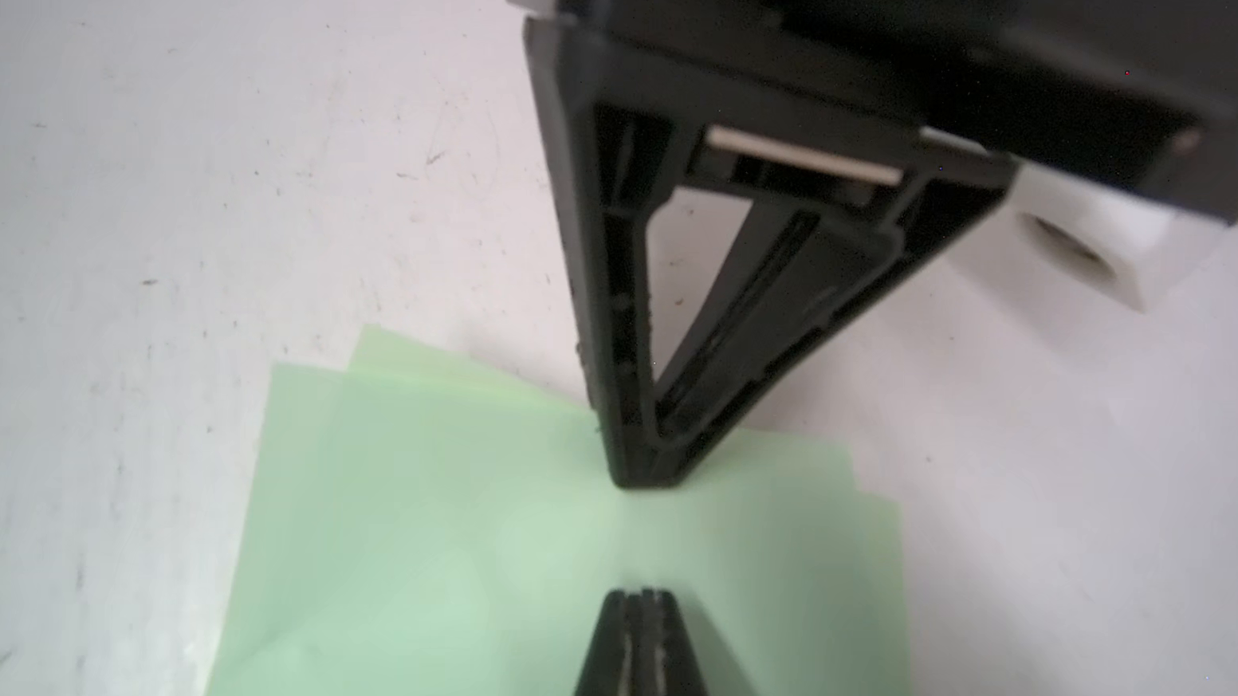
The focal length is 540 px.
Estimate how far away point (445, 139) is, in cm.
15.7
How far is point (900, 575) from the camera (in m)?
0.110
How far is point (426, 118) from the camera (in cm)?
16.0
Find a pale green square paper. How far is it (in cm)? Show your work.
Location: (520, 585)
Edges: (247, 515), (908, 656)
Size in the image = √((908 - 247)² + (656 - 515)²) = 676 px
True size ≈ 12.6 cm
Distance from the camera = focal length × true size / size in the image = 540 × 12.6 / 676 = 10.1 cm
